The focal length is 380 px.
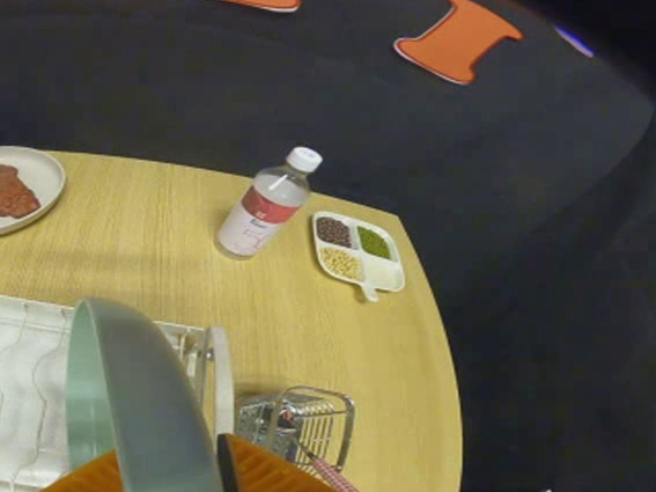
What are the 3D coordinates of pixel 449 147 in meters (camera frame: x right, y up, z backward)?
(0.243, 0.213, -0.672)

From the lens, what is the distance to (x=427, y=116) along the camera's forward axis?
2.011 feet

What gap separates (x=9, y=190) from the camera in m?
0.32

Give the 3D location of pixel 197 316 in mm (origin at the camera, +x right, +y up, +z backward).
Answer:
(-136, -85, -375)

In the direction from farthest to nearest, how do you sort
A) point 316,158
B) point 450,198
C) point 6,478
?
point 450,198 > point 316,158 > point 6,478

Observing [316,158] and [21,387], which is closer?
[21,387]

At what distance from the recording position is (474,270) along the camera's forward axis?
0.89m

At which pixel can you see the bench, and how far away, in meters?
(167,228), 0.428 meters

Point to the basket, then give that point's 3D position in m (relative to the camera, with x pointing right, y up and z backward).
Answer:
(300, 425), at (-0.017, -0.206, -0.349)

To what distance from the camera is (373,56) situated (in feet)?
1.66

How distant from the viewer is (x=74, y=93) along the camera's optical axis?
0.42m

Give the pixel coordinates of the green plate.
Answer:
(149, 437)

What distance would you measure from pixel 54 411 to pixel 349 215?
1.757 feet

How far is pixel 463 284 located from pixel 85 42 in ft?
3.06

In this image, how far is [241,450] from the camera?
0.360 feet

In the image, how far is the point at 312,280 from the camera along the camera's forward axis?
0.50 meters

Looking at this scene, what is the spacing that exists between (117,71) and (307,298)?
0.44 m

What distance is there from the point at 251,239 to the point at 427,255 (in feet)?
1.86

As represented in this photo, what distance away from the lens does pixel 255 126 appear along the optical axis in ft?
1.83

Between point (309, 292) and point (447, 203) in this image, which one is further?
point (447, 203)
